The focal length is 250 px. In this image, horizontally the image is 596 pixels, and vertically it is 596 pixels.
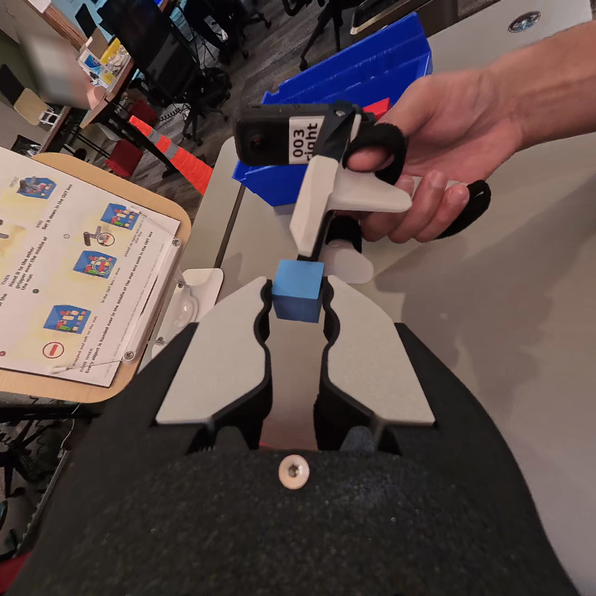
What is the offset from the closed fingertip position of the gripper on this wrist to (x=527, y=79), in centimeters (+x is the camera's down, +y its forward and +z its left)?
(-13.7, 2.5, -15.6)

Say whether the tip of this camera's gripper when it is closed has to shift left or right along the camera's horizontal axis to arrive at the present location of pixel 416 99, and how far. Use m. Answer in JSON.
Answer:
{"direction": "right", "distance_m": 0.076}

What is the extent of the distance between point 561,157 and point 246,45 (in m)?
4.015

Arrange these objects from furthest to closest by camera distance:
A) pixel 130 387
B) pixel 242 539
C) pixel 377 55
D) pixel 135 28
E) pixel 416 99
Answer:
pixel 135 28 > pixel 377 55 > pixel 416 99 > pixel 130 387 > pixel 242 539

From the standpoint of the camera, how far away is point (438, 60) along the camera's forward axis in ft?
1.394

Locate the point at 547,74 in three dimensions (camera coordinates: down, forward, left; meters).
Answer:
(-0.149, 0.166, -0.166)

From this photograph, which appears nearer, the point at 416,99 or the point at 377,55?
the point at 416,99

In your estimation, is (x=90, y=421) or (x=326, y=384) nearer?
(x=326, y=384)

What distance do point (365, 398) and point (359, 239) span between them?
0.503 feet

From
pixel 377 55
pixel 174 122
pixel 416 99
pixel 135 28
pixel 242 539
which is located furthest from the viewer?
pixel 174 122

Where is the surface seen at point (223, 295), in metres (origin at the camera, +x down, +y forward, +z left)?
(-0.005, 0.517, 0.155)

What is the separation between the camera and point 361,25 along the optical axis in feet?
3.866

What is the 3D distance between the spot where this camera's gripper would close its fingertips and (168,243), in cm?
36.6

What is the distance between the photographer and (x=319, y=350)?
1.169ft

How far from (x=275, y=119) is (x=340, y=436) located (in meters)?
0.333

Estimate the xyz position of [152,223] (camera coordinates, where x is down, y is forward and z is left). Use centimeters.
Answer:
(-12.6, 42.2, 24.6)

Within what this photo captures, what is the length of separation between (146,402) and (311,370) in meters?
0.302

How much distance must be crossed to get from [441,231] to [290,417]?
0.293m

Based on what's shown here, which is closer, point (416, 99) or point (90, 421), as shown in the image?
point (416, 99)

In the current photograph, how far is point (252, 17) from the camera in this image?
2.884 metres

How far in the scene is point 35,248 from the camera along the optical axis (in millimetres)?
352

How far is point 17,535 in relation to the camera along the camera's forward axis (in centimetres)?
193.3

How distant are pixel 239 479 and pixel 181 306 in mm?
579

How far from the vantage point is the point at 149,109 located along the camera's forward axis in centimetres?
378.3

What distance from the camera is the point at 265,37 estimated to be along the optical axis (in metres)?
2.745

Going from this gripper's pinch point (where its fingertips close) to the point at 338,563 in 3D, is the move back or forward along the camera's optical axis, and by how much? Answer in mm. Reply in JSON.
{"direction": "back", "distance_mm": 105}

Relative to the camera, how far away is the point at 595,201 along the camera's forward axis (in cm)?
25.1
